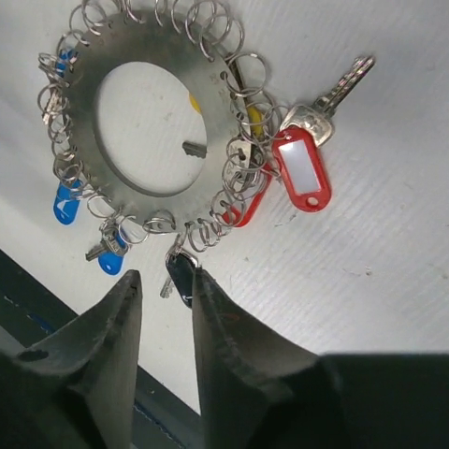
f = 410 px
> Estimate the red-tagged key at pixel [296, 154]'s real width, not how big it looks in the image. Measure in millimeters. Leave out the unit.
22
